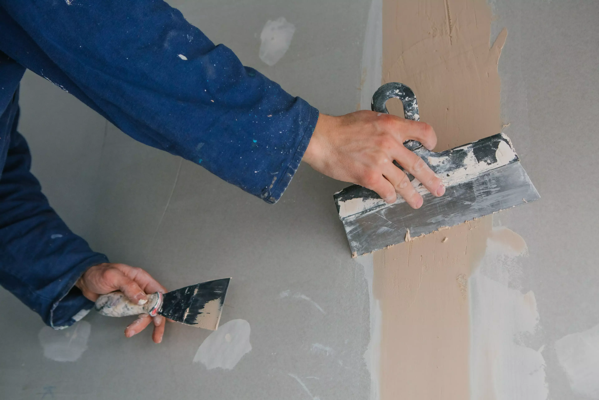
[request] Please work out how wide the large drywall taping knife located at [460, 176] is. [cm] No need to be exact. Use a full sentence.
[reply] The estimated width of the large drywall taping knife located at [460, 176] is 24 centimetres.
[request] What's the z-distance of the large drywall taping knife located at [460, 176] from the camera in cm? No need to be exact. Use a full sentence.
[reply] As far as I can tell, the large drywall taping knife located at [460, 176] is 71 centimetres from the camera.
